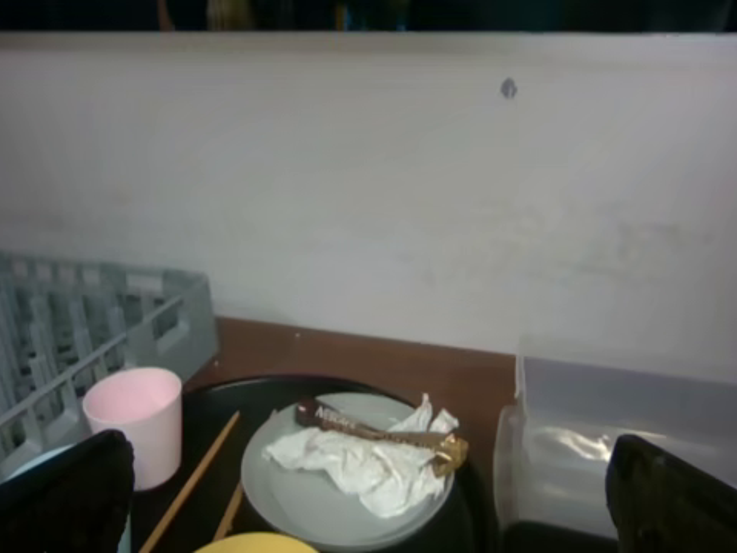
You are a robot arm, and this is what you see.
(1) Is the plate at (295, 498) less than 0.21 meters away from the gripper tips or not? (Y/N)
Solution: N
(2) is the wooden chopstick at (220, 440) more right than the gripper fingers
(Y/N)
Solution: N
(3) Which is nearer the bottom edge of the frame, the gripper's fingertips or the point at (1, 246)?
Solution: The gripper's fingertips are closer to the bottom edge than the point at (1, 246).
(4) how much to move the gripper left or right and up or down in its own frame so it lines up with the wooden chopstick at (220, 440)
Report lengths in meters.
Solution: To line the gripper up with the wooden chopstick at (220, 440) in its own frame, it should move 0.15 meters left and 0.28 meters down.
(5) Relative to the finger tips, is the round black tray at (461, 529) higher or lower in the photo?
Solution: In the photo, the round black tray at (461, 529) appears lower than the finger tips.
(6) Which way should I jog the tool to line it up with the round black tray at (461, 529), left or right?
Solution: To reach the round black tray at (461, 529), the hand has to go right.
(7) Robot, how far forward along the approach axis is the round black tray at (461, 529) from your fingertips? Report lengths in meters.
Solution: Depth-wise, along the approach, the round black tray at (461, 529) lies in front of the fingers by 0.21 meters.
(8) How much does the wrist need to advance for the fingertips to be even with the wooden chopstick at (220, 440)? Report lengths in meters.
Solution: For the fingertips to be even with the wooden chopstick at (220, 440), the arm must advance 0.30 meters.
